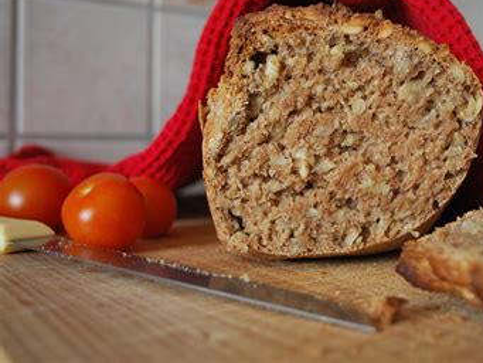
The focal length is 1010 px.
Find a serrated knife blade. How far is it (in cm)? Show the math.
Pixel: (207, 282)
Opposite edges: (12, 243), (374, 325)
Apparent size = sqrt((374 - 12)^2 + (325 - 243)^2) = 371 px
Actual size: about 12.0 cm
Depth = focal length * actual size / apparent size = 1010 * 12.0 / 371 = 32.7 cm
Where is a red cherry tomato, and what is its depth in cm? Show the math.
Pixel: (105, 211)
Opposite edges: (63, 210), (145, 214)
Apparent size = sqrt((145 - 63)^2 + (214 - 210)^2) = 82 px
Actual size: about 3.3 cm
Depth = focal length * actual size / apparent size = 1010 * 3.3 / 82 = 40.6 cm
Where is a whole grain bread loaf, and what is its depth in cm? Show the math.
Pixel: (334, 132)
Opposite edges: (204, 175), (479, 90)
Apparent size = sqrt((479 - 204)^2 + (175 - 90)^2) = 288 px
Actual size: about 10.7 cm
Depth = focal length * actual size / apparent size = 1010 * 10.7 / 288 = 37.5 cm
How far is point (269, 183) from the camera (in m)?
0.375
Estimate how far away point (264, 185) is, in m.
0.375
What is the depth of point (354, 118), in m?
0.376
